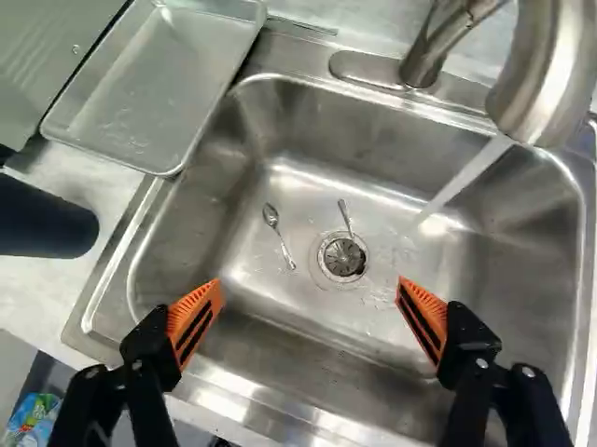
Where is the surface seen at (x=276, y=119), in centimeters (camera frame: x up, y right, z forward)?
(21.3, -5.7, 40.6)

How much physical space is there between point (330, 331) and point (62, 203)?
44.9 cm

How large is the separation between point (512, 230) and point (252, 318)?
0.510 meters

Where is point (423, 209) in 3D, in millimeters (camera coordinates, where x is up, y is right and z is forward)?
(53, 247, 471)

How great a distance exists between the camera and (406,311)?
164 mm

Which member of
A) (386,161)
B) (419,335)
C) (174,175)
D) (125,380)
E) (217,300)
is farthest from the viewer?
(386,161)

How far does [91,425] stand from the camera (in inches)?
3.30

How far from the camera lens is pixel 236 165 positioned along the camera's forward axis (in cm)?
40.8

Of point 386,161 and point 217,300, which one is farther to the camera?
point 386,161

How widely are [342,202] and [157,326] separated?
44.2cm

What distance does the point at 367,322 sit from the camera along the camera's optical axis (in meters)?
0.453

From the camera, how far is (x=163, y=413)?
0.085 meters

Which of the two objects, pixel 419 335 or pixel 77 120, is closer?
pixel 419 335

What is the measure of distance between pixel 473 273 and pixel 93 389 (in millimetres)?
548

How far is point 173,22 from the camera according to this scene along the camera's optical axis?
367 millimetres

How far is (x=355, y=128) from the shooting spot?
37.7 cm

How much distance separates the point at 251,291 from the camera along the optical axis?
18.52 inches

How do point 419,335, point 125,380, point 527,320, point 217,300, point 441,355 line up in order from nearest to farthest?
point 125,380
point 441,355
point 419,335
point 217,300
point 527,320

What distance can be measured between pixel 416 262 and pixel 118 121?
0.583 meters

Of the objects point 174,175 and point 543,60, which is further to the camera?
point 174,175

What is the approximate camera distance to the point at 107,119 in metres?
0.322

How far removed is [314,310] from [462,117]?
0.418 metres

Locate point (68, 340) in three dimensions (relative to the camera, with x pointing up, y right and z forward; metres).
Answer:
(-0.128, -0.292, 0.261)
